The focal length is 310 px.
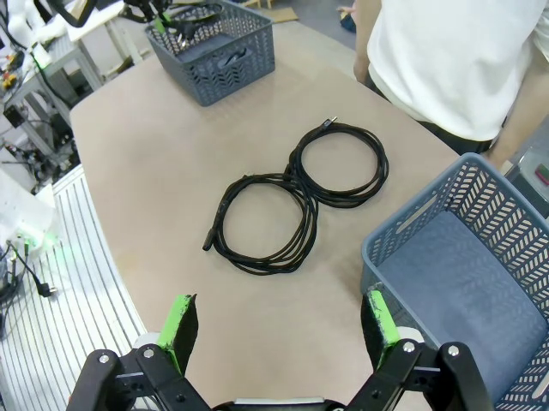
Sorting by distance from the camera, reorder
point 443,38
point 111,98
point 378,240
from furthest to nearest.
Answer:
point 111,98 > point 443,38 > point 378,240

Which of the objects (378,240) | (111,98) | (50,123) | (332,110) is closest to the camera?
(378,240)

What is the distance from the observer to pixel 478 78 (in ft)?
1.363

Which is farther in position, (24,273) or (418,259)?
(24,273)

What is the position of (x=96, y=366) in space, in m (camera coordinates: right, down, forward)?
(-0.056, 0.049, 0.078)

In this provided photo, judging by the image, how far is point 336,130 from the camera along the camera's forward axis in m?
0.545

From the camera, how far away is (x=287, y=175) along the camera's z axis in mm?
501

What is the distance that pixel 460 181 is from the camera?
0.382m

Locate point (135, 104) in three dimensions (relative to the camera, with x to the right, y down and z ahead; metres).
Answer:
(-0.350, -0.272, 0.695)

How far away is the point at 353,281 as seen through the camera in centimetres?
41.4

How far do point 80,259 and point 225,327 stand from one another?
0.485m

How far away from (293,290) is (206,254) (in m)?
0.145

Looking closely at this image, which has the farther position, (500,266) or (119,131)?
(119,131)

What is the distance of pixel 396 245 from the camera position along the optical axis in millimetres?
399

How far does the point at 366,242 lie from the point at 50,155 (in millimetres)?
2098

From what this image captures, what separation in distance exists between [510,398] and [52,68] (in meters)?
1.861

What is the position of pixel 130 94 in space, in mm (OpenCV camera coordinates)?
(-381, -312, 723)

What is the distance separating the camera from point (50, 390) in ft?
1.621

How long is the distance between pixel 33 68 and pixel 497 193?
1853 millimetres

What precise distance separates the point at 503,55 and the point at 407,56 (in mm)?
184

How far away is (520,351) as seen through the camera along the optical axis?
0.312 metres

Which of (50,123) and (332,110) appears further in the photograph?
(50,123)

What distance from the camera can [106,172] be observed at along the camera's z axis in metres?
0.591
